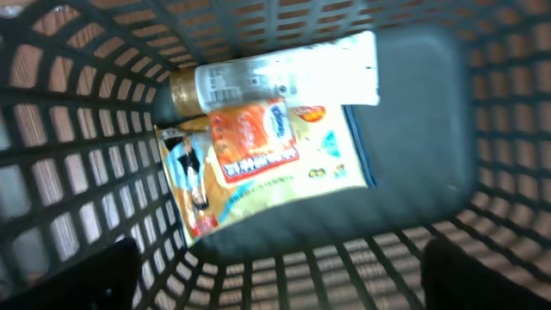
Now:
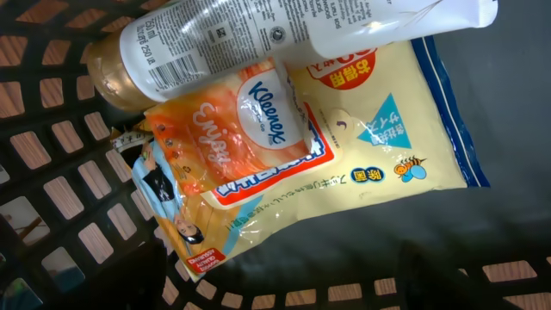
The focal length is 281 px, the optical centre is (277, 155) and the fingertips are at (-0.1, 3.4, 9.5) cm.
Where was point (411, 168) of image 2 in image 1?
[339, 170]
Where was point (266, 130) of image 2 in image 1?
[276, 130]
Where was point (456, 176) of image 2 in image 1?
[361, 177]
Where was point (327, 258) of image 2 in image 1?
[282, 238]
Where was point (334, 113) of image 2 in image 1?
[304, 133]
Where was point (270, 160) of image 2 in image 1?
[275, 147]
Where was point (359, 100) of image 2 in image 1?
[317, 129]
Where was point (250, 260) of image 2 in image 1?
[224, 241]
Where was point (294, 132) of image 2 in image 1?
[289, 134]
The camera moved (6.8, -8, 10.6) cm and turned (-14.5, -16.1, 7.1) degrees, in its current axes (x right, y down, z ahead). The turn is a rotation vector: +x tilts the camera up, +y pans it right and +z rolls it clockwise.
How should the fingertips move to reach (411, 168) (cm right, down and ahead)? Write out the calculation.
Match in image 1: (339, 170)
Lens distortion: small
With the camera's turn undone = (339, 170) rotated by (14.5, 16.1, -7.1) degrees = (430, 81)
Disparity in y = 81 - 168 = -87 px
Pixels from centre = 81 - 155 = -74 px
Depth = (focal length * move down - pixels from centre * move ahead) / disparity = (281 * (-8) - (-74) * 10.6) / (-87) = (-2248 - (-784.4)) / (-87) = -1463.6 / (-87) = 16.8 cm
Right of the camera = (x - centre x) * depth / focal length = (411 - 277) * 16.8 / 281 = 8.0 cm
Down from the camera = (y - centre y) * depth / focal length = (168 - 155) * 16.8 / 281 = 0.8 cm
Offset = (right, down, depth) - fingertips = (8.0, 0.8, 16.8) - (-0.1, 3.4, 9.5) = (8.1, -2.6, 7.3) cm
Between the fingers? no
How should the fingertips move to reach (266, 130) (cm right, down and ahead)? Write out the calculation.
Match in image 1: (276, 130)
Lens distortion: small
With the camera's turn undone = (276, 130) rotated by (14.5, 16.1, -7.1) degrees = (351, 47)
Disparity in x = 351 - 266 = 85 px
Pixels from centre = 351 - 277 = 74 px
Depth = (focal length * move right - pixels from centre * move ahead) / disparity = (281 * 6.8 - 74 * 10.6) / 85 = (1910.8 - 784.4) / 85 = 1126.4 / 85 = 13.3 cm
Right of the camera = (x - centre x) * depth / focal length = (266 - 277) * 13.3 / 281 = -0.5 cm
Down from the camera = (y - centre y) * depth / focal length = (130 - 155) * 13.3 / 281 = -1.2 cm
Offset = (right, down, depth) - fingertips = (-0.5, -1.2, 13.3) - (-0.1, 3.4, 9.5) = (-0.4, -4.6, 3.8) cm
Between the fingers? no
